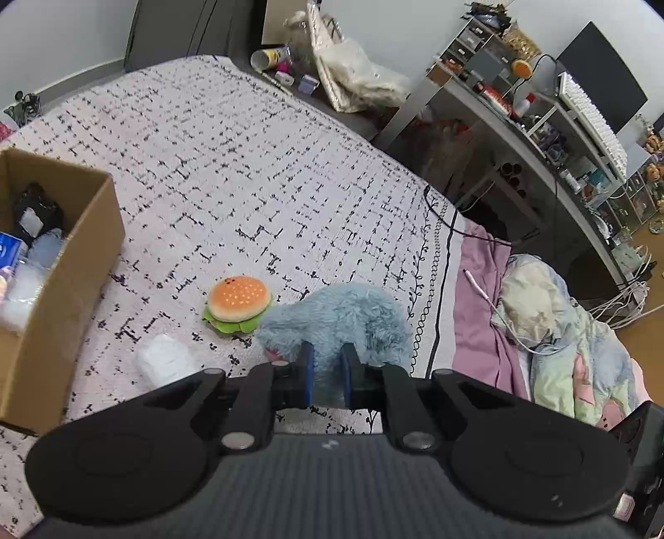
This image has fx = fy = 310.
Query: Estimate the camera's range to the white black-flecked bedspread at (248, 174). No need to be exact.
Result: approximately 38cm
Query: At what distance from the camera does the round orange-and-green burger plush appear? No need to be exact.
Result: approximately 24cm
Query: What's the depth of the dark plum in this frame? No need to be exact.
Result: I can't see the dark plum here.
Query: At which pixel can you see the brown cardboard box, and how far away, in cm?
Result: (79, 265), 16cm
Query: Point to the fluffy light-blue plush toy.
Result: (344, 314)
